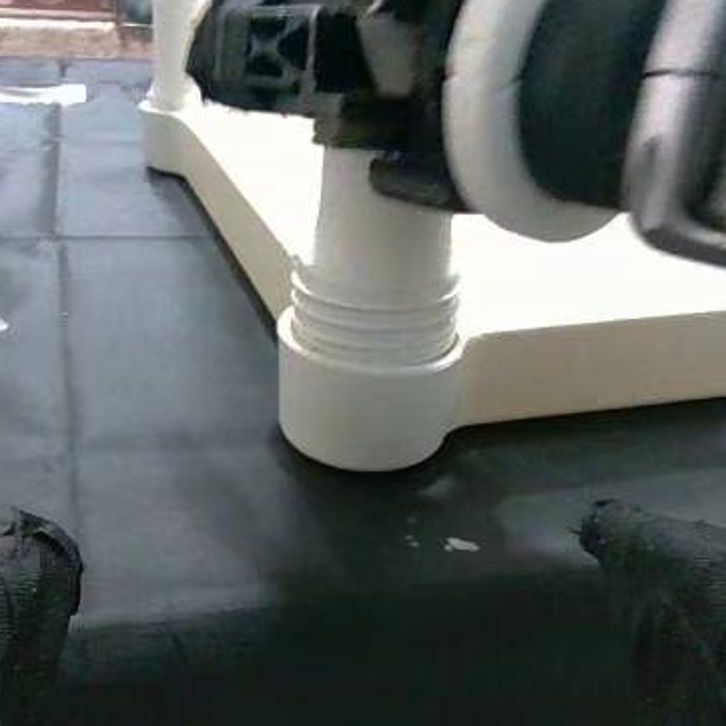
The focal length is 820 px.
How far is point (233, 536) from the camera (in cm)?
22.0
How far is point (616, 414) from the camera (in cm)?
28.0
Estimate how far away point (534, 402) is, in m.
0.265
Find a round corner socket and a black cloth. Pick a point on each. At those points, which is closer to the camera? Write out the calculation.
Round corner socket: pixel (353, 416), depth ≈ 23.4 cm
Black cloth: pixel (305, 680), depth ≈ 20.0 cm
Depths: 20.0 < 23.4
Closer: black cloth
